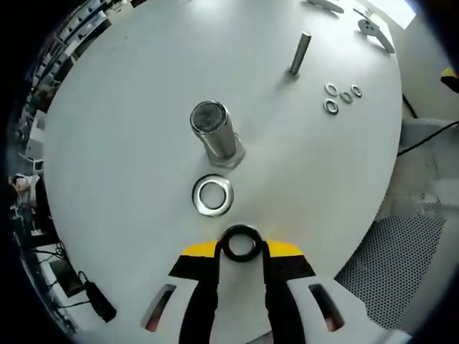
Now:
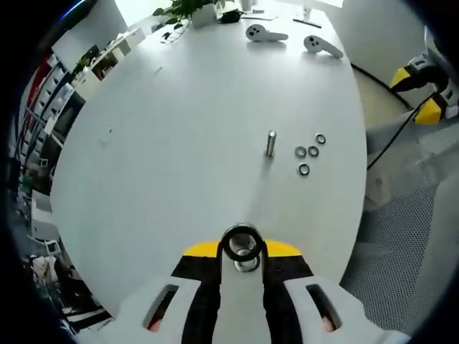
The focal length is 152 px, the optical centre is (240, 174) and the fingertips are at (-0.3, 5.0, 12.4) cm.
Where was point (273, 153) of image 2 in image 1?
[299, 71]
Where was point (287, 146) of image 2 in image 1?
[318, 78]
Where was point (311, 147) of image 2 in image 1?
[345, 93]
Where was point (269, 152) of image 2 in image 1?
[294, 69]
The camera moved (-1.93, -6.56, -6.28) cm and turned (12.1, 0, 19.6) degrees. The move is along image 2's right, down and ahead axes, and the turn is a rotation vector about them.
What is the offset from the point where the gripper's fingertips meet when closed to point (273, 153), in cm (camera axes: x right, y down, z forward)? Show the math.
Match in image 1: (299, 71)
Lens distortion: too large to triangulate
Depth ≈ 22.3 cm
Right of the camera ≈ 5.0 cm
Down from the camera ≈ -3.3 cm
Offset = (right, down, depth) - fingertips = (5.0, -3.3, 22.3) - (-0.3, 5.0, 12.4) = (5.3, -8.3, 9.9) cm
Between the fingers? no
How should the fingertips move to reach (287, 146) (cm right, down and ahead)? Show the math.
Match in image 1: (318, 78)
Lens distortion: too large to triangulate
Depth ≈ 22.4 cm
Right of the camera ≈ 7.4 cm
Down from the camera ≈ -4.4 cm
Offset = (right, down, depth) - fingertips = (7.4, -4.4, 22.4) - (-0.3, 5.0, 12.4) = (7.7, -9.4, 10.0) cm
Between the fingers? no
